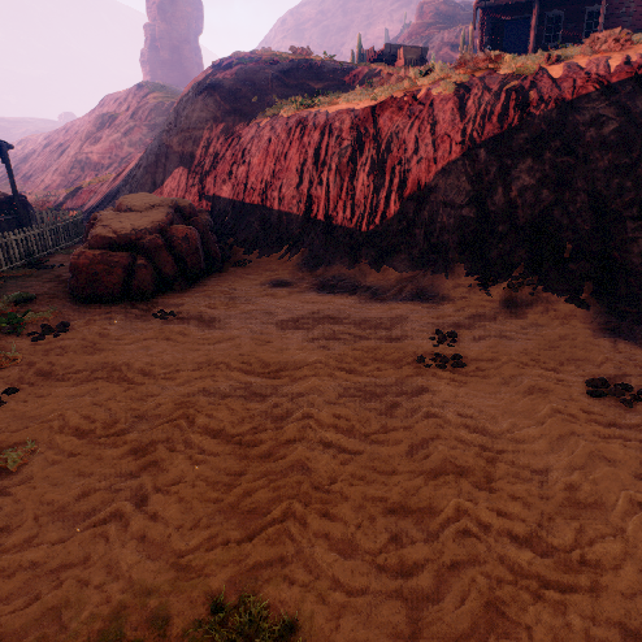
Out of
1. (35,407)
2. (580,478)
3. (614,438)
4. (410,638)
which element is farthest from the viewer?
(35,407)

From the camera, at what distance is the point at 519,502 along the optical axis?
3.38m

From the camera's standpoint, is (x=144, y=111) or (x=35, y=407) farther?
(x=144, y=111)

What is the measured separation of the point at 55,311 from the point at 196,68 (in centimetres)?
8330

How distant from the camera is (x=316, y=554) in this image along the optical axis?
10.1ft

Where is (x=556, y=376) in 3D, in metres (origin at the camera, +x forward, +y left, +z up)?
(5.31, -3.15, -0.73)

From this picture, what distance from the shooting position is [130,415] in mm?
5012

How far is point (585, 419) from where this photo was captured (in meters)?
4.34

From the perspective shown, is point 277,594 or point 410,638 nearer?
point 410,638

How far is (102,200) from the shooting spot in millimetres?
22928

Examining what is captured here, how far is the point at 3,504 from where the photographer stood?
12.5 ft

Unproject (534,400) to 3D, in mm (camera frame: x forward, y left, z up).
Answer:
(4768, -2547, -941)

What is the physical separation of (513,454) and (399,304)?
4732 mm

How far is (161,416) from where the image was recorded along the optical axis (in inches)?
196

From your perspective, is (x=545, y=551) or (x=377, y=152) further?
(x=377, y=152)

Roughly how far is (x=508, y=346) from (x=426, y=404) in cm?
234

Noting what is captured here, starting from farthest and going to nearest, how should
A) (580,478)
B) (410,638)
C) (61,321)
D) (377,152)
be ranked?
(377,152) > (61,321) > (580,478) > (410,638)

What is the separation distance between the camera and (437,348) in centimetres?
634

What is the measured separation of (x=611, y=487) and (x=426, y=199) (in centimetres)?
858

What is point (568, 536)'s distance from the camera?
3030 mm

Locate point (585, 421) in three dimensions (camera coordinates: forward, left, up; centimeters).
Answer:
(430, -286, -108)

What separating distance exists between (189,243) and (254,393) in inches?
231

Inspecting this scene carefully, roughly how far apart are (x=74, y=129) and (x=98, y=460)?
76.9 metres
